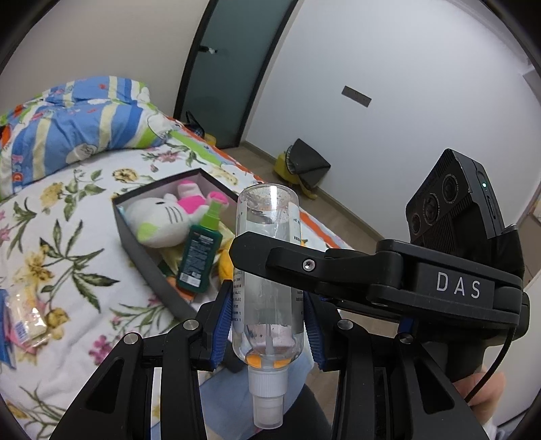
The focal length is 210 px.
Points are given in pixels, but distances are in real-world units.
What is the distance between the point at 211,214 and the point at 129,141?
515mm

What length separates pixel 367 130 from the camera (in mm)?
1439

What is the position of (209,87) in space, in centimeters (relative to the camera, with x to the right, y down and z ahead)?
(-46.7, -112.8, 130.3)

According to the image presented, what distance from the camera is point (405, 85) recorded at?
107.0 centimetres

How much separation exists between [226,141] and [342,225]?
1.386m

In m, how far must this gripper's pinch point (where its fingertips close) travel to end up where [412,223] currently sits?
0.124

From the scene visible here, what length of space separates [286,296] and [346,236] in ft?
5.319

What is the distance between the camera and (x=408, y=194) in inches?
57.55

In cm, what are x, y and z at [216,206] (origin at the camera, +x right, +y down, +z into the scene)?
(-7.9, -3.6, 30.4)

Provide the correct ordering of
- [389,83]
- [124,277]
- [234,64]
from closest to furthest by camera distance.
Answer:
[124,277], [389,83], [234,64]

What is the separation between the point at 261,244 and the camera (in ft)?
0.300

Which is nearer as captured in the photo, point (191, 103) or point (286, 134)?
point (191, 103)

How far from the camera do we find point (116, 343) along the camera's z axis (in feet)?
0.711

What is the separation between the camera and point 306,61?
1.386 m

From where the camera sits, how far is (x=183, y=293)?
1.005ft

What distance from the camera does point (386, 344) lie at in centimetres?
6.3

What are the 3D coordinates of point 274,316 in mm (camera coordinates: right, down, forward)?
(2, 39, 91)

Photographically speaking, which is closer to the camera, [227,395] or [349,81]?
[227,395]

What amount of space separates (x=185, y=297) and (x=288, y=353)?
265mm

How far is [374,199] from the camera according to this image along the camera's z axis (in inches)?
65.23

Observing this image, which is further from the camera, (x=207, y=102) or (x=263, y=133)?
(x=263, y=133)

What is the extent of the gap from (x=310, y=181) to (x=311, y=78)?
96.9cm

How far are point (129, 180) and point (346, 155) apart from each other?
1655 mm

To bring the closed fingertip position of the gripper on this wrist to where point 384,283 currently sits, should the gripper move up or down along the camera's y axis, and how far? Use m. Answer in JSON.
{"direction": "up", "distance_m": 0.020}

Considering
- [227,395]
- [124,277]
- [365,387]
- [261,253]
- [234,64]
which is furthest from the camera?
[234,64]

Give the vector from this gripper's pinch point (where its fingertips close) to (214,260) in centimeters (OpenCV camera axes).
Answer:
(-8.5, 1.1, 18.8)

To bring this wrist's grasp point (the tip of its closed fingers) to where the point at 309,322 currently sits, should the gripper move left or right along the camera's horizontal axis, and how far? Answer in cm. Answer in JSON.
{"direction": "right", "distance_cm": 1.9}
